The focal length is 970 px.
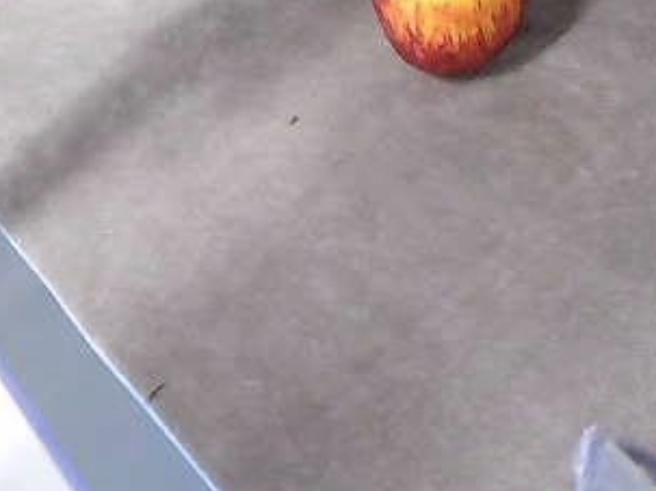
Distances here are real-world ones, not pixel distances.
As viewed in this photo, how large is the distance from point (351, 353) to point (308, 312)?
3.2 centimetres

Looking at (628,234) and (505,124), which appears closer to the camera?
(628,234)

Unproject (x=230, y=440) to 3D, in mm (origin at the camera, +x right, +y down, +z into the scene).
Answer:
(-42, 85, 418)

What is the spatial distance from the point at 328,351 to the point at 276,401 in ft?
0.10

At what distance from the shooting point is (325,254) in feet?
1.48

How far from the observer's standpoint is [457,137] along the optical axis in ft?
1.50

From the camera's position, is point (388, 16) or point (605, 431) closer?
point (605, 431)

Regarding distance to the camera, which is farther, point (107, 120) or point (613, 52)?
point (107, 120)

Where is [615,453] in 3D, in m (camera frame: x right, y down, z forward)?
(0.037, 0.027, 0.128)

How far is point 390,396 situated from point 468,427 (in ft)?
0.12

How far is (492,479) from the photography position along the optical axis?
36.9cm

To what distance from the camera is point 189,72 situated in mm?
556

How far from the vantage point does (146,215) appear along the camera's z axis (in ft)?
1.67

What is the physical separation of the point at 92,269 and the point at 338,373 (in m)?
0.16

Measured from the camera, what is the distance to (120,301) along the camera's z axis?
484mm

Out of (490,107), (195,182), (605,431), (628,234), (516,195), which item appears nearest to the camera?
(605,431)

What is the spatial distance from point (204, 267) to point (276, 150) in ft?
0.24

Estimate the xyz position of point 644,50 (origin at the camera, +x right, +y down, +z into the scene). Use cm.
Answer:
(13.8, -8.5, 44.5)

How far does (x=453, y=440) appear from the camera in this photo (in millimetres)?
382

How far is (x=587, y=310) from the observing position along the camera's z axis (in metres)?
0.39

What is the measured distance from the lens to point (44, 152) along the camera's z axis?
567 mm

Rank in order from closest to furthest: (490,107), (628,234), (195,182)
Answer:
1. (628,234)
2. (490,107)
3. (195,182)

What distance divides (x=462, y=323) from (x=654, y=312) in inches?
2.88
